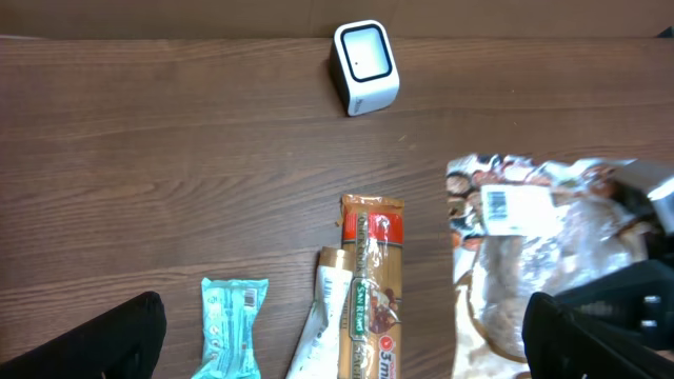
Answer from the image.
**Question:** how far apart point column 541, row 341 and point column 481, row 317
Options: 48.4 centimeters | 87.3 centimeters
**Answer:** 48.4 centimeters

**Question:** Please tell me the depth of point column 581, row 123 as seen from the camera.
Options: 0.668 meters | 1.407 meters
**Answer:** 0.668 meters

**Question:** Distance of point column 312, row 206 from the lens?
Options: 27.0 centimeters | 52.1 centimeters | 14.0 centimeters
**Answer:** 52.1 centimeters

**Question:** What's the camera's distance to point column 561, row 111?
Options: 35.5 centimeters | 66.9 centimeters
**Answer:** 66.9 centimeters

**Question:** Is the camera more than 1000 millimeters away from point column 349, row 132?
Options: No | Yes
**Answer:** No

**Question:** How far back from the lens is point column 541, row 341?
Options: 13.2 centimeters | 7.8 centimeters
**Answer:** 7.8 centimeters

